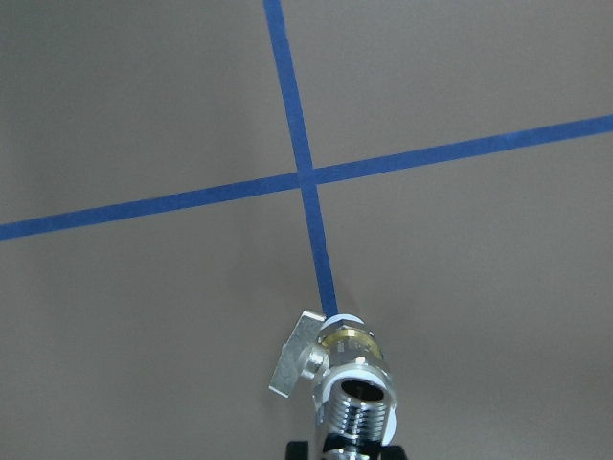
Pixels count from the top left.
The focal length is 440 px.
Question: Estimate the distance that separates pixel (143, 178) and pixel (253, 265). I need it in inches. No need to be exact.
Answer: 3

Question: How far away does pixel (584, 336) sit from the point where this was shot? I need it in inches. No need to be exact.
Answer: 11

Question: how far away is pixel (549, 132) from the camera in this shot
I need it in inches. No need to be exact.
Answer: 10

Question: Camera-to-pixel (21, 17) range? I need it in inches. No need to be exact.
Answer: 10

Question: distance pixel (598, 165) and pixel (21, 17)
I need it in inches. No need to be exact.
Answer: 14

Question: the depth at pixel (598, 165)? I need it in inches. No need to be exact.
Answer: 11

Question: 5 inches — is pixel (143, 178) closer than that to the camera?
Answer: no

